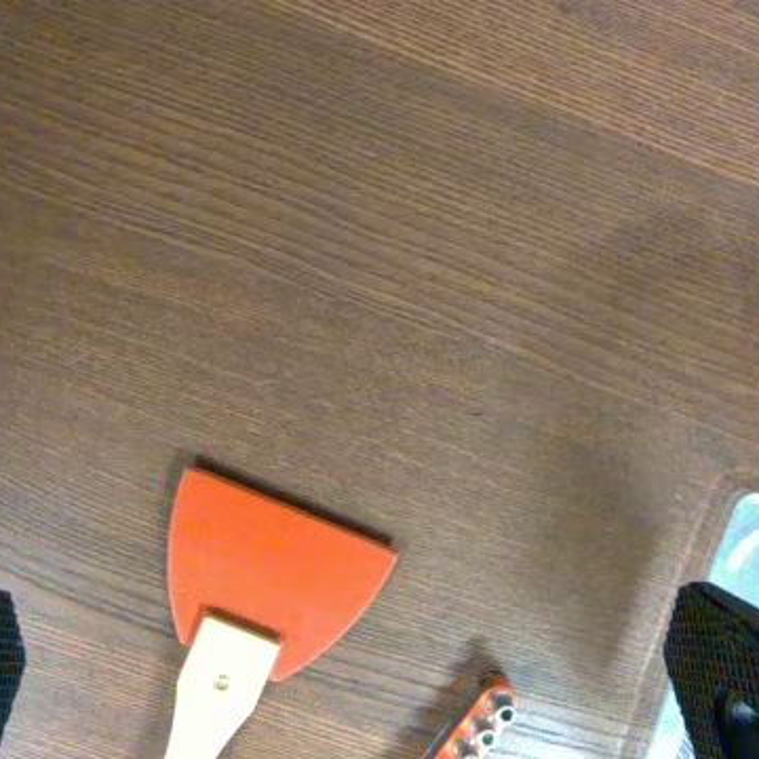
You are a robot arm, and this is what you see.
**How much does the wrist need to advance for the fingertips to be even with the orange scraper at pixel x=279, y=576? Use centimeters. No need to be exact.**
Approximately 15 centimeters.

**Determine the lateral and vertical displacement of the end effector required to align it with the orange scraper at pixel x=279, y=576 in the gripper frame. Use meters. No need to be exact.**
It's 0.03 meters to the left and 0.13 meters down.

